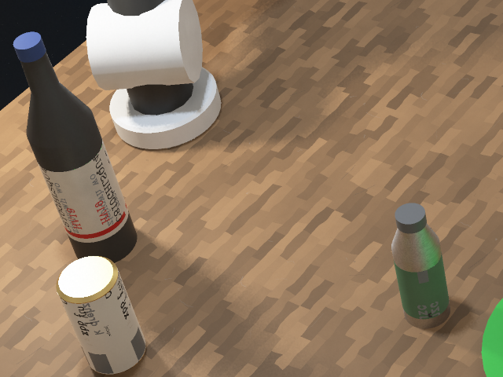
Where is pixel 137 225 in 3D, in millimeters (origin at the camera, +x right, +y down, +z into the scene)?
(-136, 44, 1628)

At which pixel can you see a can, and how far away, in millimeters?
(101,314), 1394 millimeters

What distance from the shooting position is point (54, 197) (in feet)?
5.022

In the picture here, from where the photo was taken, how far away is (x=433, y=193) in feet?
5.129

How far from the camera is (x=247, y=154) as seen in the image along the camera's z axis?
5.516ft

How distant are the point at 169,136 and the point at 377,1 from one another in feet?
1.207

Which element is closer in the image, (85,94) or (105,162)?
(105,162)

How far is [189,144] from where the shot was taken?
1719 mm

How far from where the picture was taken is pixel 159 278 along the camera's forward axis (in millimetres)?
1553

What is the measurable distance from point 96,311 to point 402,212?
1.068 feet

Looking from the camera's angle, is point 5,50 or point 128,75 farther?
point 5,50

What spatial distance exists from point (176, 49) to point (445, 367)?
51.7 centimetres

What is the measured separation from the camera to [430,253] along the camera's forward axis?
53.21 inches

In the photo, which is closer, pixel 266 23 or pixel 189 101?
pixel 189 101

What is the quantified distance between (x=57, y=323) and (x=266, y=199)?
28.4cm

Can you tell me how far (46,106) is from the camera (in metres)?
1.450

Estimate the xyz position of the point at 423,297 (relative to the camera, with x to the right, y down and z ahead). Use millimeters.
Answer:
(174, 110, 1385)

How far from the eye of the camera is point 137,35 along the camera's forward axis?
1.641m
